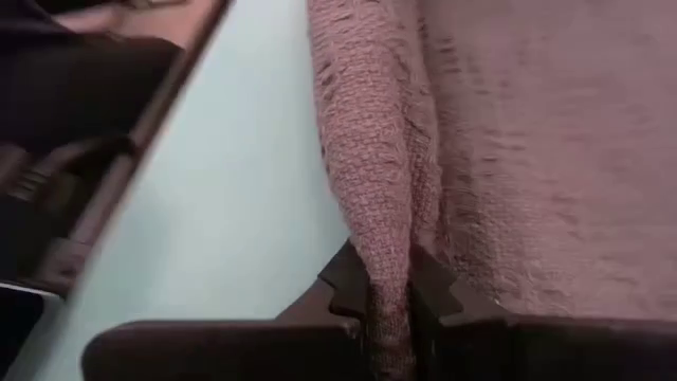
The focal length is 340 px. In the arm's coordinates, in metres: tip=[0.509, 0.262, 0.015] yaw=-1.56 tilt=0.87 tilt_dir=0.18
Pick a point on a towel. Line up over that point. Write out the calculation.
Towel: pixel (389, 291)
Going straight down, the gripper lands at: (371, 249)
Gap right in the picture ≈ 0.006 m
Gap up in the picture ≈ -0.019 m
Picture right, in the arm's axes = (cos(yaw), sin(yaw)) = (cos(-1.56), sin(-1.56)) = (0.011, -1.000)
Picture up, in the arm's axes = (-sin(yaw), cos(yaw)) = (1.000, 0.011)
Move = gap right × picture right + gap up × picture up = 0.006 × (0.011, -1.000) + (-0.019) × (1.000, 0.011) = (-0.019, -0.006) m
Target = tip + move = (0.509, 0.262) + (-0.019, -0.006) = (0.490, 0.256) m
Length of the move = √((-0.019)² + (-0.006)²) = 0.01992 m
Lined up already (within 0.02 m)? 0.01992 < 0.02, so yes
